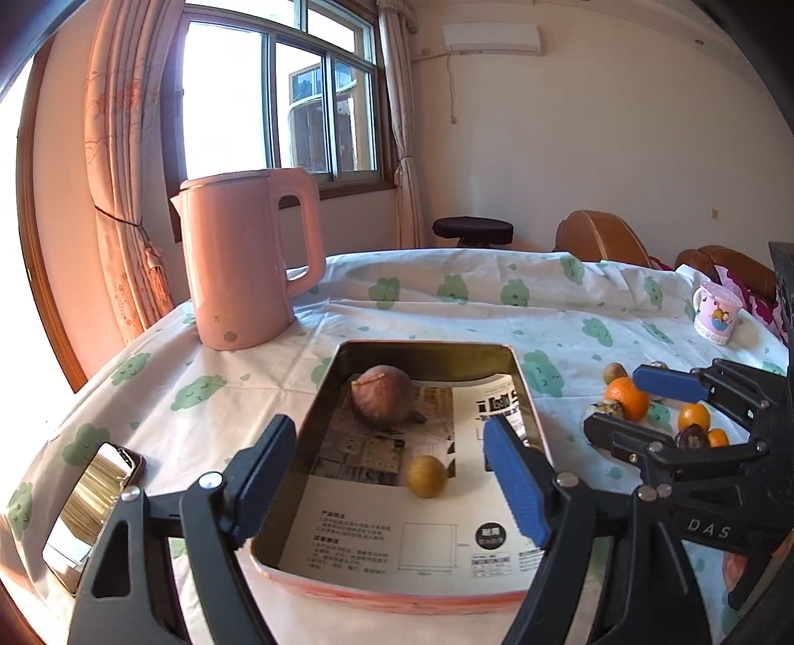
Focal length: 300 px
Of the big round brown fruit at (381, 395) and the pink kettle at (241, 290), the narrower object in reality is the big round brown fruit.
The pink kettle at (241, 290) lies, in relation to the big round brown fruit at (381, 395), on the left side of it in the image.
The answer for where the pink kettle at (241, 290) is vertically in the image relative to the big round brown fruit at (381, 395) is up.
